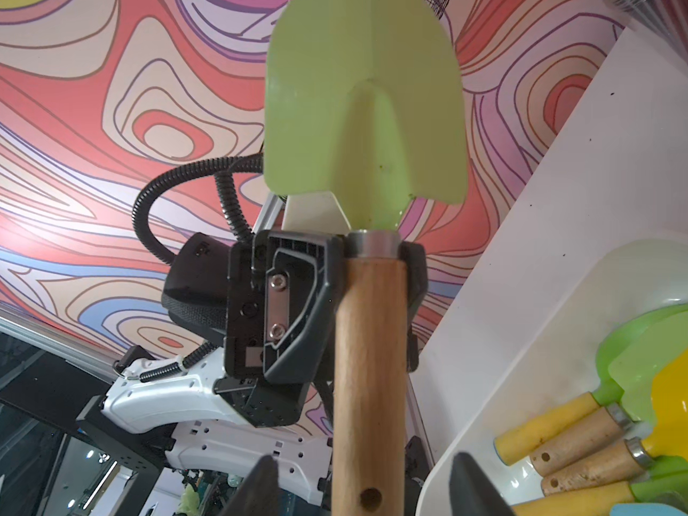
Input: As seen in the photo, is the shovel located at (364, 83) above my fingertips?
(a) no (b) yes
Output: (b) yes
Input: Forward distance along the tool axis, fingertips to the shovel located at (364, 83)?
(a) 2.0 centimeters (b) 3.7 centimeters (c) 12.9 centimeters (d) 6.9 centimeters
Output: (d) 6.9 centimeters
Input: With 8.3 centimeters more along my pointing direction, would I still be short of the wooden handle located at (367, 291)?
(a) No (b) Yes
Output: (a) No
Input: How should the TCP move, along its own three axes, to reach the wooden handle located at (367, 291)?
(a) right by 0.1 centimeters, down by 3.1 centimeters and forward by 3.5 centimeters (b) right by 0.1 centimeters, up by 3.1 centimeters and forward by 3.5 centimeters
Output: (b) right by 0.1 centimeters, up by 3.1 centimeters and forward by 3.5 centimeters
